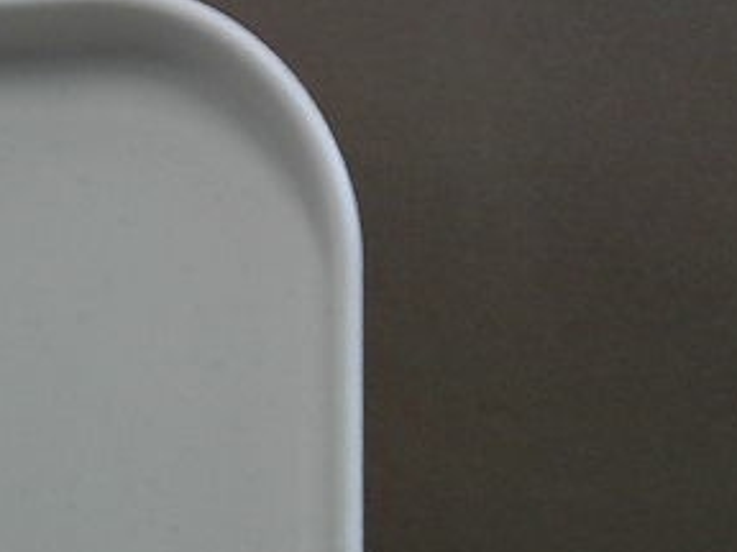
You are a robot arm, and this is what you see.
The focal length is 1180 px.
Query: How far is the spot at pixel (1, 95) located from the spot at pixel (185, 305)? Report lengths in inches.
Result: 1.7 inches
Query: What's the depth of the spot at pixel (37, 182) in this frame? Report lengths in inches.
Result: 7.0 inches
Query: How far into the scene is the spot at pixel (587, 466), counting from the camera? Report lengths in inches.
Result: 7.3 inches
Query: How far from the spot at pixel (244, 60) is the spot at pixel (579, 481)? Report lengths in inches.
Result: 3.2 inches
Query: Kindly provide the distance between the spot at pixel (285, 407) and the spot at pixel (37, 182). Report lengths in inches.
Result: 2.0 inches
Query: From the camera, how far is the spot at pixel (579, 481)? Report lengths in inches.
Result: 7.3 inches
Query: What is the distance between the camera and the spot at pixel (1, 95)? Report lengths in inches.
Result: 7.0 inches
